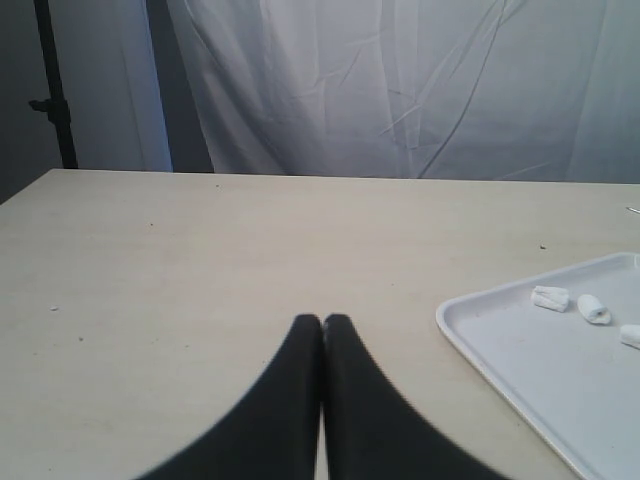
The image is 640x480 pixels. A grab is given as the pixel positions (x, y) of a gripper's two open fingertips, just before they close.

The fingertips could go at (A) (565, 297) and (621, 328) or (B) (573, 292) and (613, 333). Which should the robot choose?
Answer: B

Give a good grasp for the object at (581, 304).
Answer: [[582, 290], [602, 337]]

